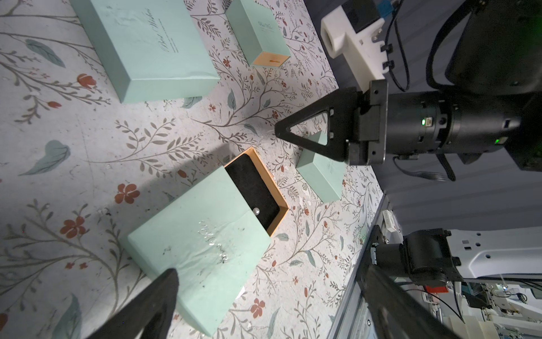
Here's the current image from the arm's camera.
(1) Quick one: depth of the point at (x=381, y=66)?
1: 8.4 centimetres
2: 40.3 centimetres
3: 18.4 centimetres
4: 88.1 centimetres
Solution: 3
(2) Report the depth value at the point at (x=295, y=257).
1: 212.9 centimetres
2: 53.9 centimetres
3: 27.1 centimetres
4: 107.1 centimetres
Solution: 3
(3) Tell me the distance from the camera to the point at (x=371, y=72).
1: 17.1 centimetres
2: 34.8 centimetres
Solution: 1
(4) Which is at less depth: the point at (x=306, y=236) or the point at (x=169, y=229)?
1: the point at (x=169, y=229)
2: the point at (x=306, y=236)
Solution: 1
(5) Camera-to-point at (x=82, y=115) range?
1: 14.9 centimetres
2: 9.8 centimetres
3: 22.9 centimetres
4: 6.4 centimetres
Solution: 1
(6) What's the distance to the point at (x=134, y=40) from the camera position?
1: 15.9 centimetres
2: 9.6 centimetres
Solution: 1
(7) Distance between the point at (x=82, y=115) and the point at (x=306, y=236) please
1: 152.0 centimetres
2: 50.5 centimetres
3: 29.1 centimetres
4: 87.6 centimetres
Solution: 3
